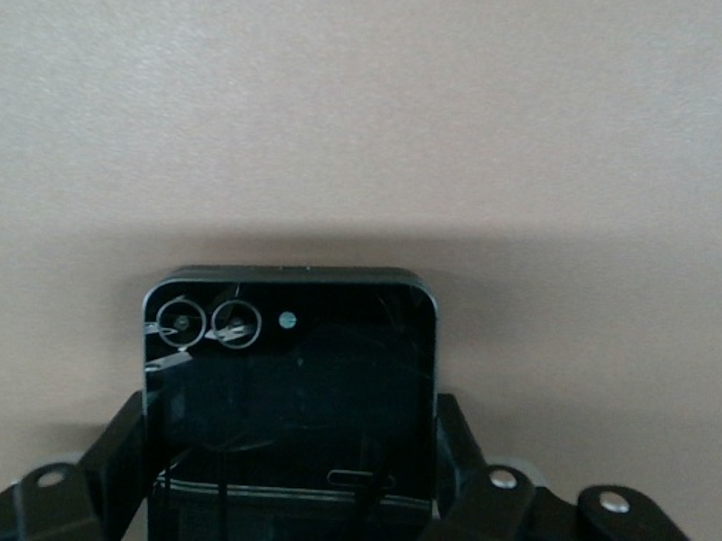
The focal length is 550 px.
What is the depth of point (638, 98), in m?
0.15
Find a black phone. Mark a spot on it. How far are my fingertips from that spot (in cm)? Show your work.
Where the fingertips would meet: at (293, 414), depth ≈ 16.4 cm
Black phone: at (290, 376), depth ≈ 13.1 cm
Ahead = object depth - fingertip depth = 13.1 - 16.4 = -3.3 cm
Right of the fingertips ≈ 0.1 cm
Down from the fingertips ≈ -2.2 cm
Distance = √(ahead² + right² + down²) = √((-3.3)² + 0.1² + (-2.2)²) = 4.0 cm
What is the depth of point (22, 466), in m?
0.15
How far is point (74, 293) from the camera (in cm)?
14.4
